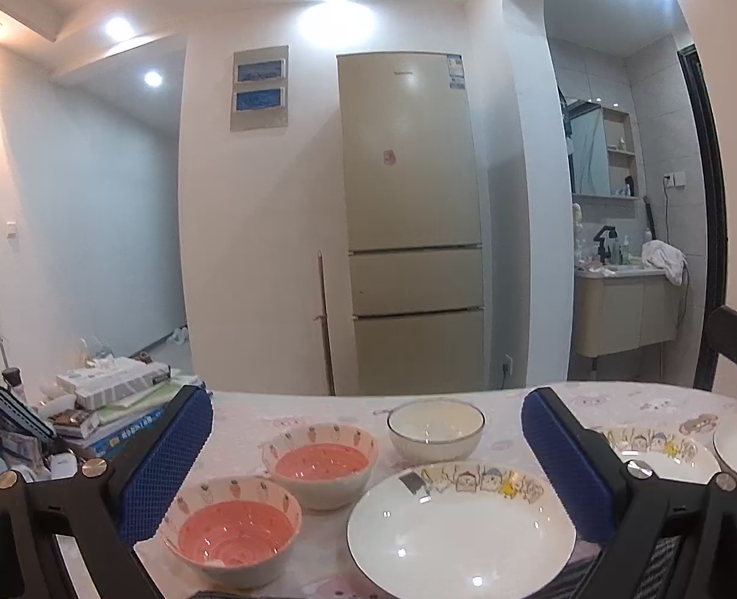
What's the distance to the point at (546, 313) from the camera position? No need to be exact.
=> 1.5 m
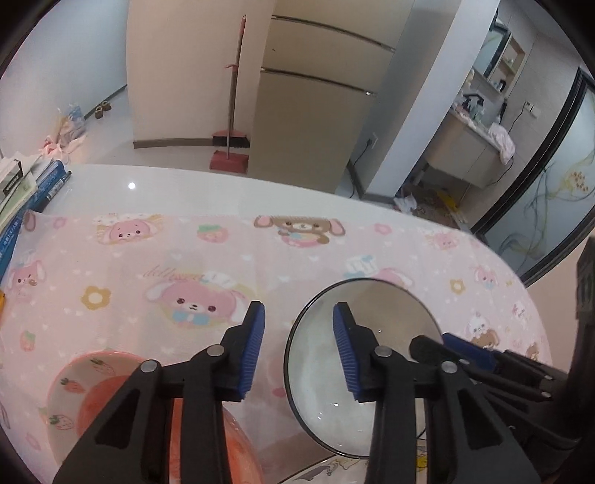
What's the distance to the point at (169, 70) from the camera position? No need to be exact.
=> 0.9 m
